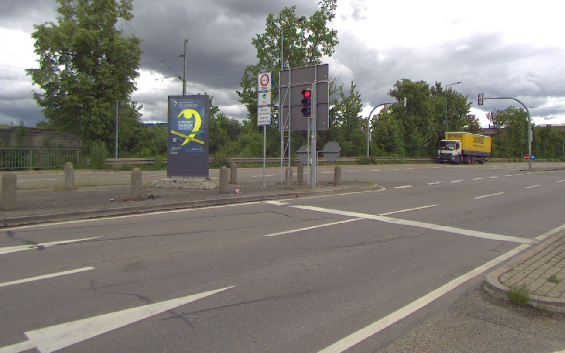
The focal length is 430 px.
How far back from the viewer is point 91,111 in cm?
2313

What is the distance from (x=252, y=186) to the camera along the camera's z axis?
13306 millimetres

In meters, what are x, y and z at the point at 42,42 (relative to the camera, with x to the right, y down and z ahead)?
(-12.57, -6.74, 21.65)

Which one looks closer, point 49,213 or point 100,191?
point 49,213

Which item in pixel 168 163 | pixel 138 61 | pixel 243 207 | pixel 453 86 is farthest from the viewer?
pixel 453 86

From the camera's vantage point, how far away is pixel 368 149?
159 ft

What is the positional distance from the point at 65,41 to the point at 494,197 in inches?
803

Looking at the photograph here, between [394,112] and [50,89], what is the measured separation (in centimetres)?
4020

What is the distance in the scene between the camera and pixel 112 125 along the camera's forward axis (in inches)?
953

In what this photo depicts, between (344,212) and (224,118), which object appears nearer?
(344,212)

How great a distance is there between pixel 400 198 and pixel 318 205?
3189 millimetres

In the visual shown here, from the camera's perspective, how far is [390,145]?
172 feet

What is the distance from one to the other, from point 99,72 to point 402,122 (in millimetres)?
41426

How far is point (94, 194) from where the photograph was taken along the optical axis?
10.3 metres

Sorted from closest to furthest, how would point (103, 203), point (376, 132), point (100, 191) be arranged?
point (103, 203)
point (100, 191)
point (376, 132)

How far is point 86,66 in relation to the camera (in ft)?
77.4

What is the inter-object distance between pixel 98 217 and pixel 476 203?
968cm

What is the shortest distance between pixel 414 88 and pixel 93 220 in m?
51.3

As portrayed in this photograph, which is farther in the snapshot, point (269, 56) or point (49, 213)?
point (269, 56)

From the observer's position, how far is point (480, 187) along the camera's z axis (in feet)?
53.9

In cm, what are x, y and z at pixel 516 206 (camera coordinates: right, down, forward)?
(627, 75, 1181)

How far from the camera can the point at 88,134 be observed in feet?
78.1

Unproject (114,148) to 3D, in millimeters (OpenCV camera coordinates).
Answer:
(-9396, -1527, 23715)
